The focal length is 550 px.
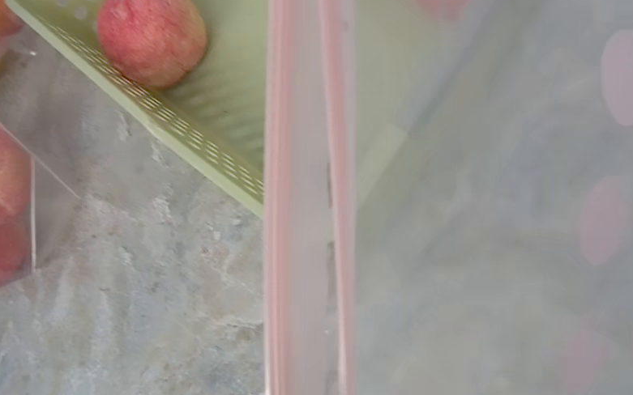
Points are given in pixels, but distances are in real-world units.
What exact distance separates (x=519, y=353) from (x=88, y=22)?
366 mm

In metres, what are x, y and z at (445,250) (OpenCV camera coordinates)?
(0.071, 0.028, 0.295)

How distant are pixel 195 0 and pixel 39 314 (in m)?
0.243

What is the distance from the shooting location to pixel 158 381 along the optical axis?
35.0 cm

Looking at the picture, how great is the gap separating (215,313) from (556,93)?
0.236 metres

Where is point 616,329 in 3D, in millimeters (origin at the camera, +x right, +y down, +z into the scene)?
(146, 60, 253)

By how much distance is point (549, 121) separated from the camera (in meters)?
0.291

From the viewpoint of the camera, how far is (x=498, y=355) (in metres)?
0.271

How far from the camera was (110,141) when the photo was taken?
42.2 cm

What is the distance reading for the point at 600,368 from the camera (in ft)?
0.825

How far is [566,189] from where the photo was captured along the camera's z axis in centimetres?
27.9

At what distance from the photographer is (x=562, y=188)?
280 mm

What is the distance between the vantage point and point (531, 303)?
0.271m

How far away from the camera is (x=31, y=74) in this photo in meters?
0.477

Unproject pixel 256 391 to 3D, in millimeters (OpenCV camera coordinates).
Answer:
(-35, 107, 321)

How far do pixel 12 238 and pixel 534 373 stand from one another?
1.135 ft

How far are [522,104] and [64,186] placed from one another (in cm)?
33.3
